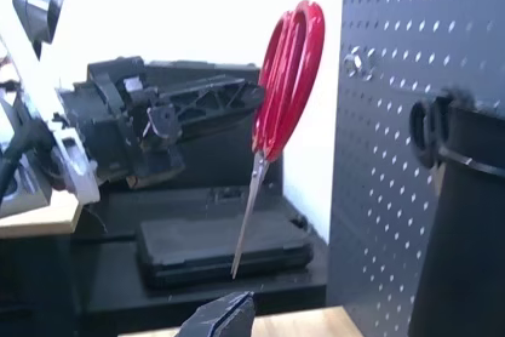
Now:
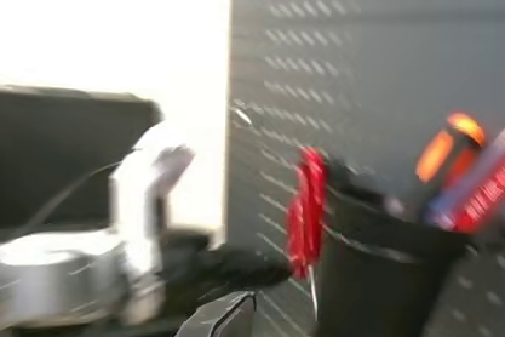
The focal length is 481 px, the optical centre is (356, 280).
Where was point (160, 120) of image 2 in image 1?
hidden
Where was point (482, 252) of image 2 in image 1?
out of view
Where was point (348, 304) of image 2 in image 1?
[466, 242]
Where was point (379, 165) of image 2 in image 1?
out of view
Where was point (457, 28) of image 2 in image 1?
out of view
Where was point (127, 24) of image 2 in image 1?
out of view
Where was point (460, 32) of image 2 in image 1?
out of view
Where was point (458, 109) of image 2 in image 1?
out of view
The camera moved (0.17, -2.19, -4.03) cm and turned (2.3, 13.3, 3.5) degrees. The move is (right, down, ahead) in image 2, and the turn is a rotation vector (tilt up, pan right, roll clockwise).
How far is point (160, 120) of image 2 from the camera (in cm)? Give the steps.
In image 1: hidden, so can't triangulate
Depth by eye ≈ 131.5 cm
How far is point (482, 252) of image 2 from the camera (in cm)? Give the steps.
In image 1: out of view, so can't triangulate
Depth by eye ≈ 30.7 cm
